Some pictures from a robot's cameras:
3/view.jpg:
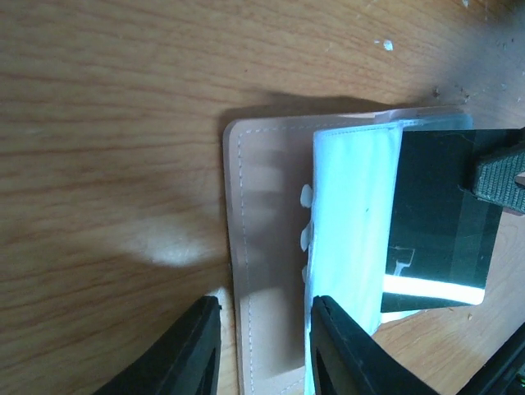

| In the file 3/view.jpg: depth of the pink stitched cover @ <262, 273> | 10.7 centimeters. |
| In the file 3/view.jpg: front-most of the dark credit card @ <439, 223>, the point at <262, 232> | The point at <262, 232>. |
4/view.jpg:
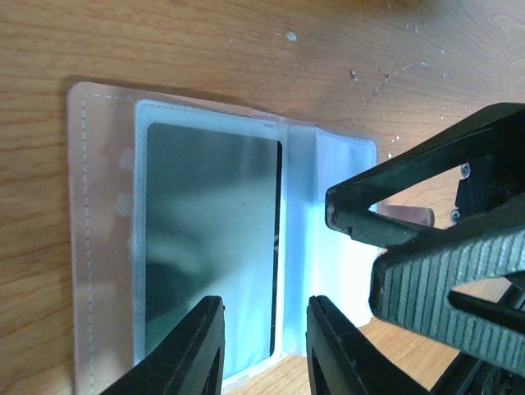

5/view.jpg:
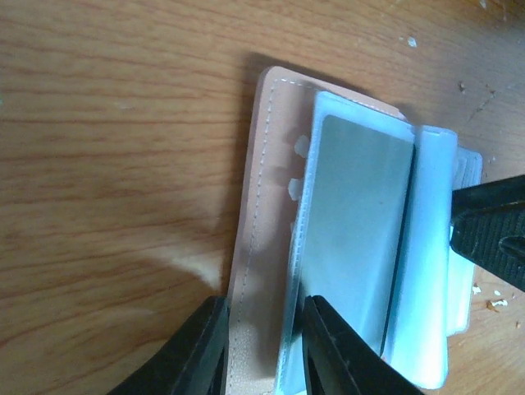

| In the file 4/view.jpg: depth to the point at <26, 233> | 8.2 centimeters. |
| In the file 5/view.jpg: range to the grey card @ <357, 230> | 10.9 centimeters. |
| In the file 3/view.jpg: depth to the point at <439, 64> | 15.3 centimeters. |
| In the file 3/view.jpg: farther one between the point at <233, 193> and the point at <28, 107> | The point at <233, 193>. |
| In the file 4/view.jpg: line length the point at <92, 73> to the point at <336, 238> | 11.3 centimeters. |
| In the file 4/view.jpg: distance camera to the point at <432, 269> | 6.7 centimeters. |
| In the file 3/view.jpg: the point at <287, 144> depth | 10.2 centimeters. |
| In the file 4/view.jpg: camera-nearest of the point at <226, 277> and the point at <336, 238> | The point at <226, 277>. |
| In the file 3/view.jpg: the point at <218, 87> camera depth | 8.6 centimeters. |
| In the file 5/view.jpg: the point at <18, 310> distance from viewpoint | 7.0 centimeters. |
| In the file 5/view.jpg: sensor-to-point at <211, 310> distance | 8.2 centimeters. |
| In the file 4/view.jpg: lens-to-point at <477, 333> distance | 6.9 centimeters. |
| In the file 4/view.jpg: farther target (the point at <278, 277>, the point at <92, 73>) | The point at <278, 277>. |
